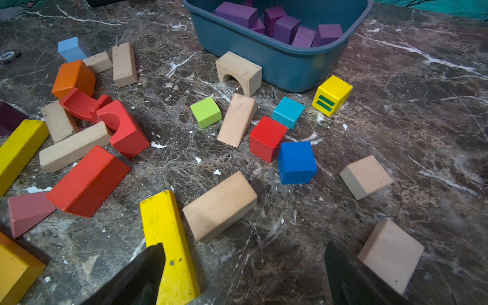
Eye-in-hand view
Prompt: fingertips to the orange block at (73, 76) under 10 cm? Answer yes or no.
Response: No.

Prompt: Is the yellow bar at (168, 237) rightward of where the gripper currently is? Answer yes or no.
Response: No.

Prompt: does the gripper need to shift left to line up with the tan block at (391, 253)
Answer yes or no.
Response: No.

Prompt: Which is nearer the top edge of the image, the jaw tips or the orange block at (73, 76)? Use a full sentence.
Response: The orange block at (73, 76) is nearer the top of the image than the jaw tips.

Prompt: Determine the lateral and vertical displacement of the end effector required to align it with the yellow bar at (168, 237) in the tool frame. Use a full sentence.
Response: It's 6.4 cm left and 3.7 cm down in the gripper's frame.

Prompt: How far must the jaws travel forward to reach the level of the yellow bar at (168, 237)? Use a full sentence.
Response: Depth-wise, along the approach, the yellow bar at (168, 237) lies in front of the fingers by 4.1 cm.

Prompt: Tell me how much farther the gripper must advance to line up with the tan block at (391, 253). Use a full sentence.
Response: To be level with the tan block at (391, 253), the gripper must still advance 2.7 cm.

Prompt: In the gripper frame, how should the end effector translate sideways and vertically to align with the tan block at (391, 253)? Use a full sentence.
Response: It's 11.7 cm right and 3.6 cm down in the gripper's frame.

